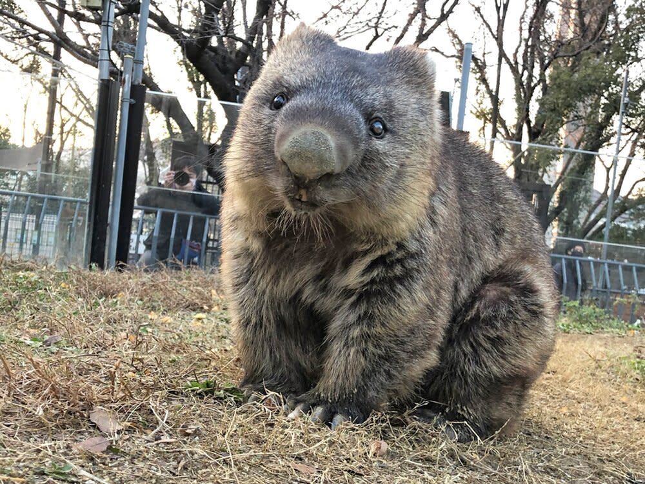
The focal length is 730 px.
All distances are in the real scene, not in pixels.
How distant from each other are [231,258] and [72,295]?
93.3 inches

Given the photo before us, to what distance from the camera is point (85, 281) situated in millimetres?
6066

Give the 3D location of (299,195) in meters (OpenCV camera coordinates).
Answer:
(-0.09, -0.17, 2.72)

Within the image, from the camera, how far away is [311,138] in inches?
101

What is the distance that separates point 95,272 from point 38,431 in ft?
15.0

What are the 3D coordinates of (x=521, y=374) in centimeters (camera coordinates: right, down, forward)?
(98, 65, 358)

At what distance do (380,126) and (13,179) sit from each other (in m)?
6.40

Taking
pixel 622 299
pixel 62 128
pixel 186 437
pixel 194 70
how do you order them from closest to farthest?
pixel 186 437 < pixel 62 128 < pixel 622 299 < pixel 194 70

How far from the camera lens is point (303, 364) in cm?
341

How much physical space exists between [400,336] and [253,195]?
87 cm

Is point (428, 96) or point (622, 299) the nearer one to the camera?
point (428, 96)

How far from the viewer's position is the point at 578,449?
368 centimetres

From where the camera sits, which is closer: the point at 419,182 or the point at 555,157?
the point at 419,182

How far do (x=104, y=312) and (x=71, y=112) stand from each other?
4423 mm

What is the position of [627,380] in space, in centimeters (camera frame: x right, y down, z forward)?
(248, 113, 593)

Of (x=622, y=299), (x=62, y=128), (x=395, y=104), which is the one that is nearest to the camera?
(x=395, y=104)

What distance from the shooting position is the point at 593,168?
1095 cm

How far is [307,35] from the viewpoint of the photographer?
3.40 meters

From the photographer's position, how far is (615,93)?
61.6ft

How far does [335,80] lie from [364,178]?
1.44 ft

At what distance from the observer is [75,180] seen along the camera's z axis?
833 cm

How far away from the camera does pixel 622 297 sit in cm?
1048

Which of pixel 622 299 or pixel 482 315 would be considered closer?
pixel 482 315
